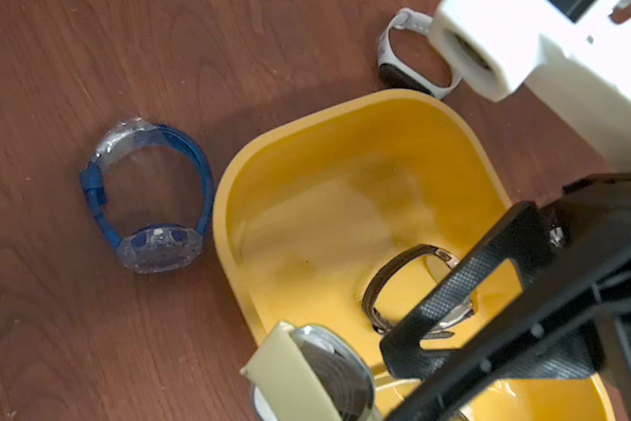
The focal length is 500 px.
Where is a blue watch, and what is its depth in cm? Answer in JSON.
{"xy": [164, 246], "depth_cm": 25.2}
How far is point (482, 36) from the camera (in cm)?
14.2
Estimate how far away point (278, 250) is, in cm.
30.0
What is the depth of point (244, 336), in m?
0.285
